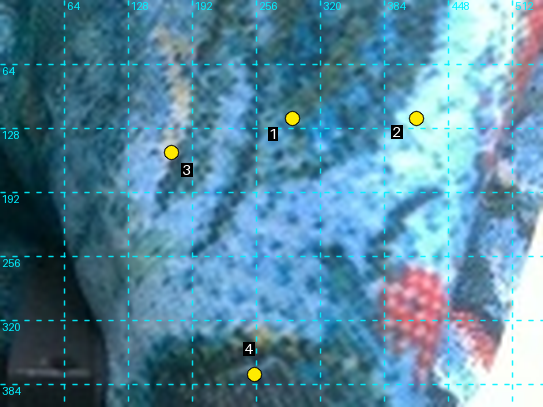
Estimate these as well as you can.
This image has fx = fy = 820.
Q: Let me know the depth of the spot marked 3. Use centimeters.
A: Around 7.2 cm.
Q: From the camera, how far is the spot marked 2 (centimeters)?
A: That's 7.0 cm.
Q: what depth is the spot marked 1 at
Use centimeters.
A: Around 7.1 cm.
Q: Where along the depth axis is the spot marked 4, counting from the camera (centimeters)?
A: I'd say 6.6 cm.
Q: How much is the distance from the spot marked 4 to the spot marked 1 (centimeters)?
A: My estimate is 2.1 cm.
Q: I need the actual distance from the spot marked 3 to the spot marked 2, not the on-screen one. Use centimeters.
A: Best guess: 2.0 cm.
